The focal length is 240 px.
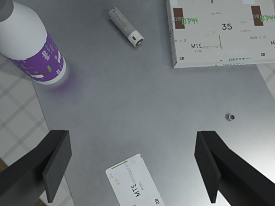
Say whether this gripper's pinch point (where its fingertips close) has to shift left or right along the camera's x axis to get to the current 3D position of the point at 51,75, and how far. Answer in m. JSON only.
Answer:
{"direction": "left", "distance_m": 0.114}

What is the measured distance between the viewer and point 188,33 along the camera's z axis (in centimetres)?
36.1

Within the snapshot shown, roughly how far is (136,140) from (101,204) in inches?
3.85

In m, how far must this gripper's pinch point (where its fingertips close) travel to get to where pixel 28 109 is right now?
0.266

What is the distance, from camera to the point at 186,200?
1.090 ft

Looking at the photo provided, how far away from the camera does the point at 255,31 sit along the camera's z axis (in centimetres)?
37.0

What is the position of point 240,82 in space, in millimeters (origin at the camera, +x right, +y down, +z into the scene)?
(159, -32, 373)

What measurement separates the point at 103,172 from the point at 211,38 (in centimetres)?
25.1

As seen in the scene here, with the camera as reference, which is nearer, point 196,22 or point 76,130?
point 76,130

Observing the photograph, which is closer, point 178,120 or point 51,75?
point 51,75

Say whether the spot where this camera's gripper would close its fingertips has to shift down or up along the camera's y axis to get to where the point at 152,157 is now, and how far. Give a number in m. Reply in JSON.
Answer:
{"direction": "down", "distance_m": 0.056}

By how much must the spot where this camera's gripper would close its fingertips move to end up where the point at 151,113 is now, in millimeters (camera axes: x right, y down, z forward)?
(23, -6, 226)

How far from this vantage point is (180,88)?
365mm

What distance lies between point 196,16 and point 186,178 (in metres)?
0.241

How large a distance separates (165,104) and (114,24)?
0.150 m

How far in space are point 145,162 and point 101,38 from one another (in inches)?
7.77

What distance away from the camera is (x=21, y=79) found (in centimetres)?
35.3

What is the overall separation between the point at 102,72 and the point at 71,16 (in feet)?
0.339

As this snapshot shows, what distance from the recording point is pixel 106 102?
0.353 meters

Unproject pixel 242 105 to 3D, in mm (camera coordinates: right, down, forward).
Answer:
(159, 4, 366)

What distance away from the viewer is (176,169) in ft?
1.114

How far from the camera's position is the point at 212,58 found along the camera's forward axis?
35.6 centimetres

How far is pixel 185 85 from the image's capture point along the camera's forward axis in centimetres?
36.6

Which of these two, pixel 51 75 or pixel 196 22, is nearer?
pixel 51 75

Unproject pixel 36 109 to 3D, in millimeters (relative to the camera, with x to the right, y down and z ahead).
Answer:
(-145, 10, 346)
